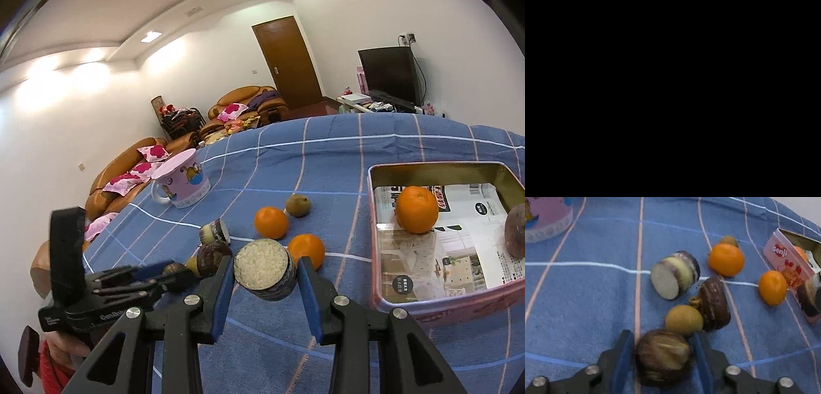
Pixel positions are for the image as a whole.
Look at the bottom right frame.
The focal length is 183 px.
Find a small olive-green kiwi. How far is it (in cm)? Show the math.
Location: (684, 323)
Opposite edges: (666, 314), (703, 325)
Size in pixels = √((703 − 666)² + (325 − 314)²) = 39 px
True size ≈ 2.6 cm
Distance from the camera = focal length × true size / size in pixels = 183 × 2.6 / 39 = 12.2 cm
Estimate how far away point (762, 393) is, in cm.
6.1
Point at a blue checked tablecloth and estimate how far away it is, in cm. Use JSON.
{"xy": [550, 310], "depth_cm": 12.0}
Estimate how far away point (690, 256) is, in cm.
15.0
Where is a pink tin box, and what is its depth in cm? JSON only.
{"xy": [788, 264], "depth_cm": 21.1}
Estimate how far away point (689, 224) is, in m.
0.247
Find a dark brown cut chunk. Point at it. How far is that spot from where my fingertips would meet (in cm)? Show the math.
Where the fingertips would meet: pixel (663, 337), depth ≈ 13.1 cm
Dark brown cut chunk: pixel (713, 304), depth ≈ 12.3 cm
Forward = object depth − fingertip depth = 12.3 − 13.1 = -0.8 cm
Right of the fingertips ≈ 3.5 cm
Down from the fingertips ≈ -2.5 cm
Straight-line distance = √(forward² + right² + down²) = √((-0.8)² + 3.5² + (-2.5)²) = 4.4 cm
